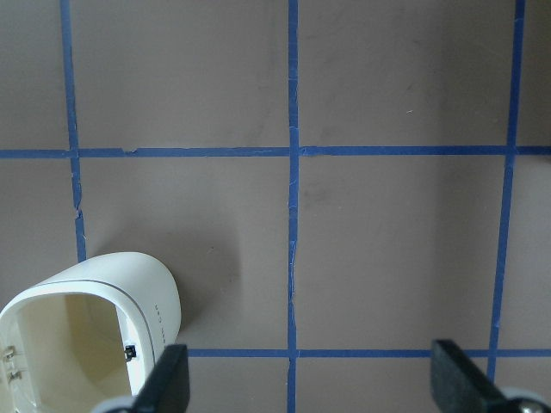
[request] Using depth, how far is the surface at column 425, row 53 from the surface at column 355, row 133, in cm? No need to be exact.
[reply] 11
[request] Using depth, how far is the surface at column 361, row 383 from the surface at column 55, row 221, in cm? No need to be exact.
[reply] 40
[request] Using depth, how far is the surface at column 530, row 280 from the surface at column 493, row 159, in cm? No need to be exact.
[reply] 15
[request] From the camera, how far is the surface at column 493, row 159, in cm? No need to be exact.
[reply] 44
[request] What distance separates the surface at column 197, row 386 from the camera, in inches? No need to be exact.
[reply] 19
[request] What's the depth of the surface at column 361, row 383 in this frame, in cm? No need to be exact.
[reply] 48
